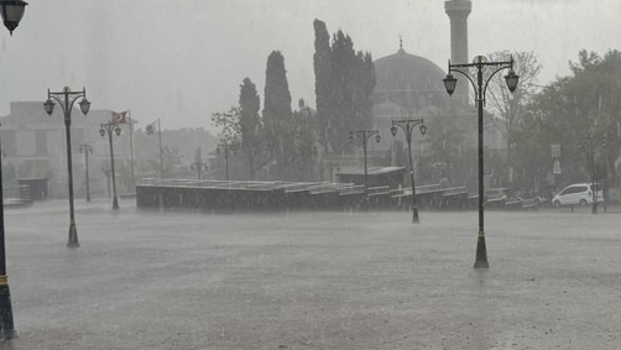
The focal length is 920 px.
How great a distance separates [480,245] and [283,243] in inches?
386

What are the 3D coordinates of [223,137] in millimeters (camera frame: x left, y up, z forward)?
(7262, 3191, 81670)

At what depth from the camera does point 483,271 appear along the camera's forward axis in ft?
63.3

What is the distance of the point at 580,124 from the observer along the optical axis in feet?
200

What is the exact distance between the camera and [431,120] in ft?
252

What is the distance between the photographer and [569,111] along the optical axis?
61.4 metres

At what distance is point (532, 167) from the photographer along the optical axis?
6545cm

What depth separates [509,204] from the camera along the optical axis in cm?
5451

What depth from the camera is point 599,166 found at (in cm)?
5985

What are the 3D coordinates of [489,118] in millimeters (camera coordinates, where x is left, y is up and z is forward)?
(-14777, 4724, 74790)

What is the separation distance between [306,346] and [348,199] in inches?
1465

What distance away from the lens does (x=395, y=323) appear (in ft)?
44.3

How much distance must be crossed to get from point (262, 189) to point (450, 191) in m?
11.6

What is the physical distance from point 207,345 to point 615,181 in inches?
2205

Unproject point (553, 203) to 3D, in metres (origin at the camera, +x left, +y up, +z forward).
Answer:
(-15.15, -1.77, 55.86)

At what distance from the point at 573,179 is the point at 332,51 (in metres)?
25.2

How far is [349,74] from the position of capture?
80.0m

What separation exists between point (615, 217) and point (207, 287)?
27.3 meters
